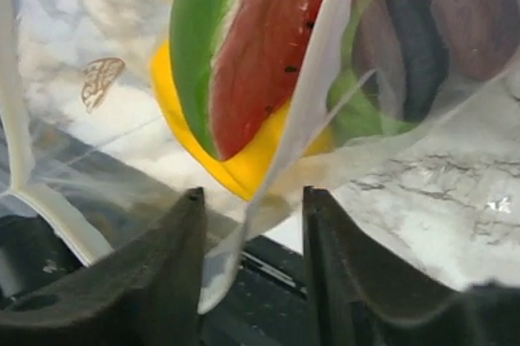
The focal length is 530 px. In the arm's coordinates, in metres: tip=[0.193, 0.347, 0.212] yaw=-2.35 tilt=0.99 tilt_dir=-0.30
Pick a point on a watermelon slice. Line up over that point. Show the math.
Watermelon slice: at (262, 11)
Spot straight below the gripper: (465, 155)
Offset right in the picture: about -0.012 m
Offset up in the picture: about 0.059 m
Picture right, in the arm's axes = (cos(yaw), sin(yaw)) = (cos(-2.35), sin(-2.35)) = (-0.703, -0.711)
Picture up, in the arm's axes = (-sin(yaw), cos(yaw)) = (0.711, -0.703)
Move = offset right * picture right + offset up * picture up = -0.012 * (-0.703, -0.711) + 0.059 * (0.711, -0.703) = (0.050, -0.033) m
New position = tip + move = (0.193, 0.347) + (0.050, -0.033) = (0.243, 0.314) m
Length of the move = sqrt(0.050^2 + (-0.033)^2) = 0.060 m
Lined up already (within 0.02 m)? 0.060 >= 0.02, so no
